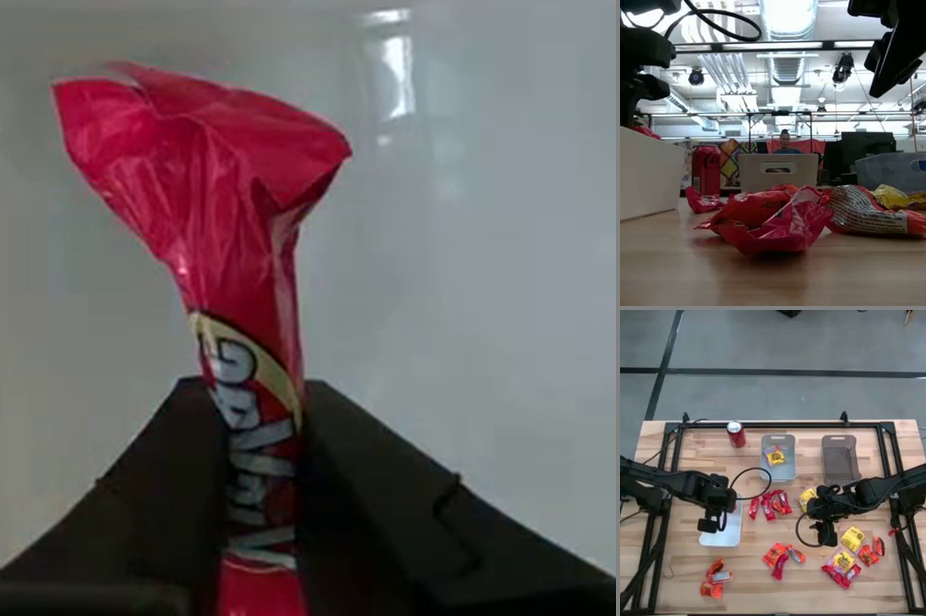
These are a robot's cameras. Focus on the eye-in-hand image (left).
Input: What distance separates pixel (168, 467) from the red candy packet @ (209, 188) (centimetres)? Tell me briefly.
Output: From pixel (168, 467) to the red candy packet @ (209, 188) it is 2.9 cm.
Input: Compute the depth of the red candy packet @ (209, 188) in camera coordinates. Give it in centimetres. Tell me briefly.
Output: In this image, the depth of the red candy packet @ (209, 188) is roughly 8.7 cm.
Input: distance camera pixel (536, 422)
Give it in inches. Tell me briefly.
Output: The camera sees pixel (536, 422) at a depth of 7.9 in.
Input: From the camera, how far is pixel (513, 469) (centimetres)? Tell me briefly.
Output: Looking through the camera, pixel (513, 469) is about 20.2 cm away.
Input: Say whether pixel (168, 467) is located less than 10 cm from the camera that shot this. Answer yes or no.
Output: Yes
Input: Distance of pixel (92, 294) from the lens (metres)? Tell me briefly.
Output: From the lens, pixel (92, 294) is about 0.187 m away.
